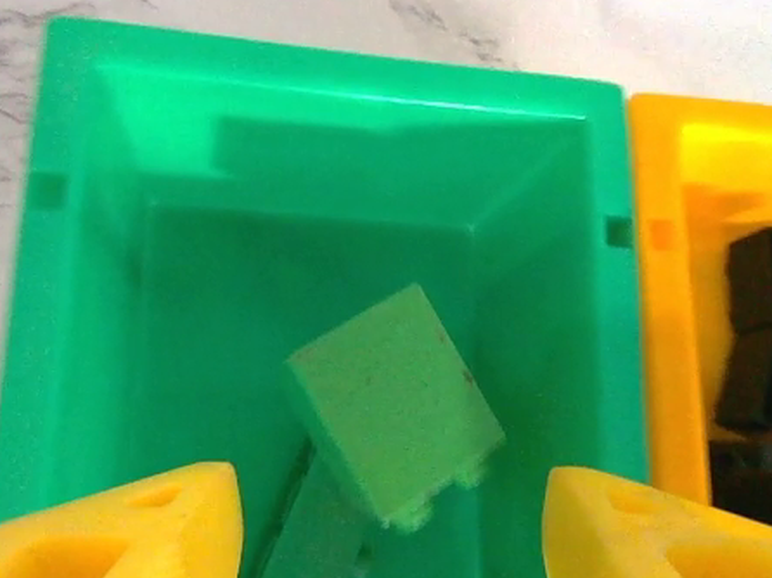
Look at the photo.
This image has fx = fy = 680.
[request] If this photo were printed as a transparency, would the orange-yellow bin near (x=726, y=170) appear on the left or right when viewed face-down?
[reply] left
[request] Pushing the orange-yellow bin near (x=726, y=170) leftward: does that bring it nearer the image centre?
[reply] yes
